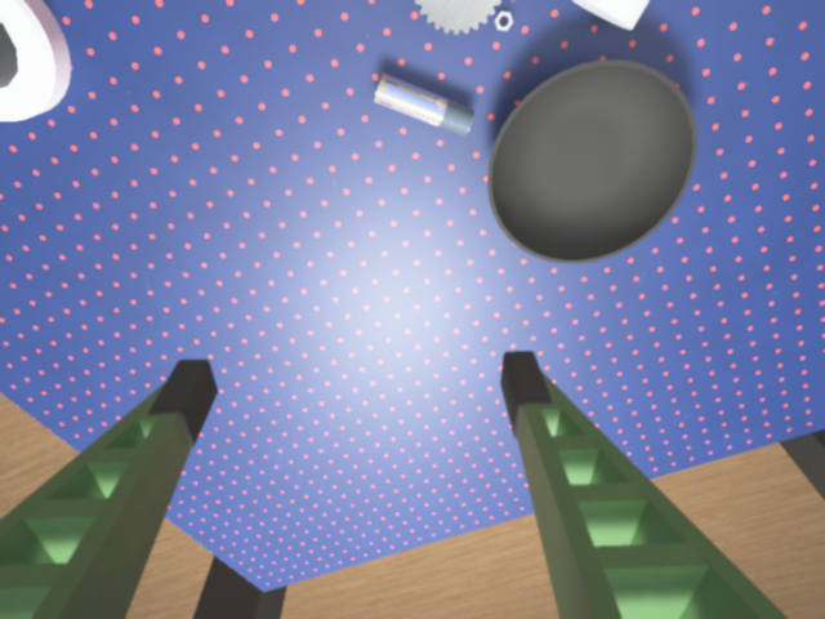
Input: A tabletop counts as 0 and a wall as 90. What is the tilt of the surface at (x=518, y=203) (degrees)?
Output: 38 deg
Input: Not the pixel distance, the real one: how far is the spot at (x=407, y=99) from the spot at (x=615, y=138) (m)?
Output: 0.148 m
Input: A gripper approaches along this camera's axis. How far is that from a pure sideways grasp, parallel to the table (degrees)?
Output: 56 deg
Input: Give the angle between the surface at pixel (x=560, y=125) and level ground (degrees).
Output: 0 deg
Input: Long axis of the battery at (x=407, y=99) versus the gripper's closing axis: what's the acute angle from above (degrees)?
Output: 21 deg
